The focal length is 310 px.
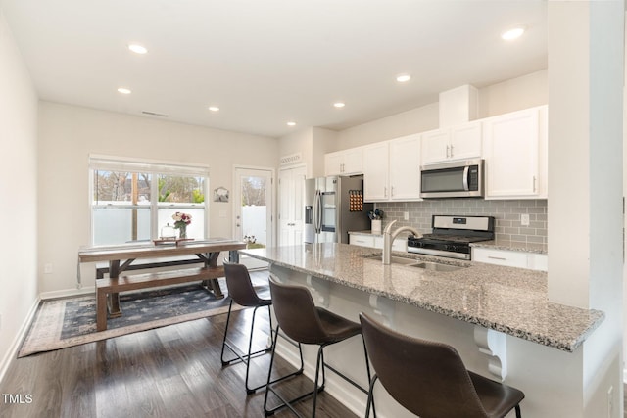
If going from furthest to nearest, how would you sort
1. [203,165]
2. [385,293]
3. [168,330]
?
[203,165] > [168,330] > [385,293]

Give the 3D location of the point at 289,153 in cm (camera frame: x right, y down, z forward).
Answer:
(-46, -106, 596)

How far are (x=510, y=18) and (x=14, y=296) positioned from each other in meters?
4.62

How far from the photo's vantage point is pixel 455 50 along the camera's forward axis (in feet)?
9.18

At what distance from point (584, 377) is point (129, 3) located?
3.16 meters

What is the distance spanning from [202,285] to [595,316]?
4.75 metres

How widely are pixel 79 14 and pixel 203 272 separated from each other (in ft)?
9.32

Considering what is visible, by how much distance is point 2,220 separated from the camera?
2.35 metres

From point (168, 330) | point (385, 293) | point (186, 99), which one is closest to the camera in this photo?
point (385, 293)

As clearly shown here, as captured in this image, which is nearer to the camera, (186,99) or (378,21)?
(378,21)

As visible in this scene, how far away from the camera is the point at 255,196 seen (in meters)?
6.12

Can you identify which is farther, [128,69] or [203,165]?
[203,165]

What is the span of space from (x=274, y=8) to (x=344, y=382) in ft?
8.53

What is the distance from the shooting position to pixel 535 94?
321 cm

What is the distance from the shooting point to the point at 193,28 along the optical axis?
98.6 inches

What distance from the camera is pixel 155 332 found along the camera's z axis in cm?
314

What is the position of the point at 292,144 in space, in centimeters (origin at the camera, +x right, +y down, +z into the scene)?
(-40, -121, 589)

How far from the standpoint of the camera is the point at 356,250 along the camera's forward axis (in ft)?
8.43

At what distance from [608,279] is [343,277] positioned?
1.08 meters

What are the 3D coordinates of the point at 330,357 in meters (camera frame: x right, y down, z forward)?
(0.11, 0.99, 2.09)

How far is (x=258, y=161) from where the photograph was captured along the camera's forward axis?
19.9 feet

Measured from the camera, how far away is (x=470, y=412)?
0.90m

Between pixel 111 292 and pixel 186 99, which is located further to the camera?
pixel 186 99
